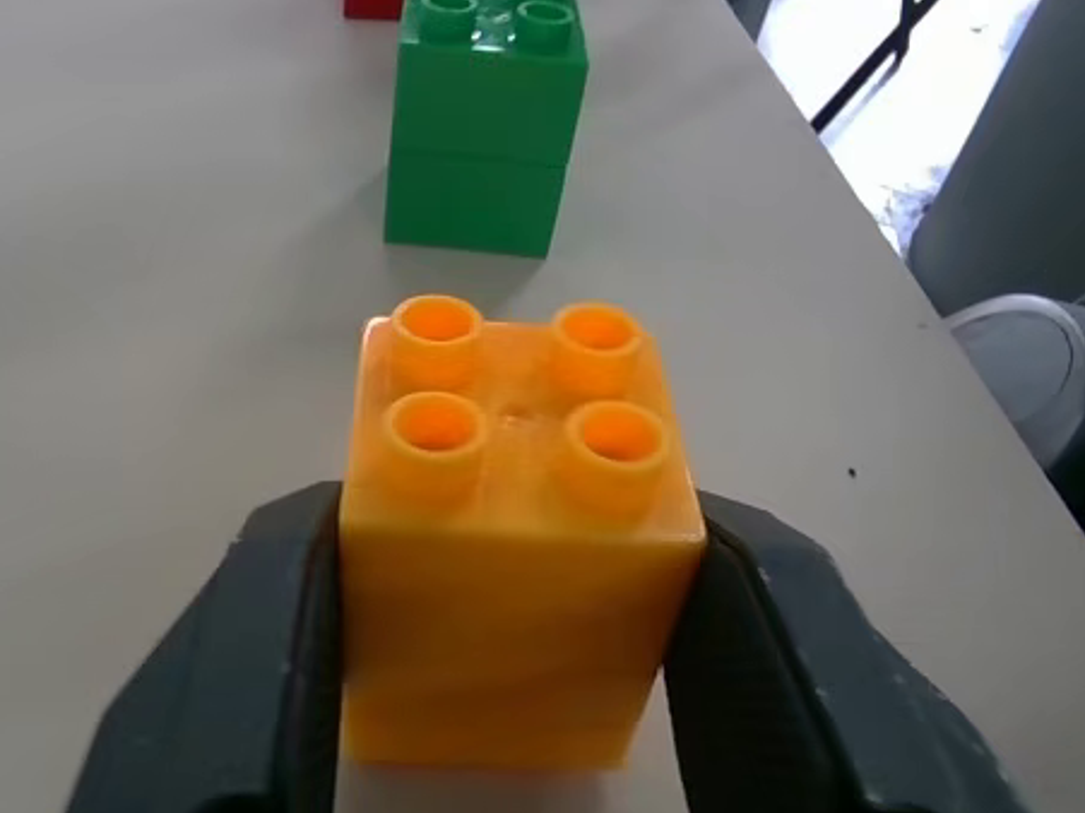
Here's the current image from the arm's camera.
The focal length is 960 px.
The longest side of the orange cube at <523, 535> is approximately 4.7 cm.
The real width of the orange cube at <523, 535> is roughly 3.2 cm.
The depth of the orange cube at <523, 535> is 8.3 cm.
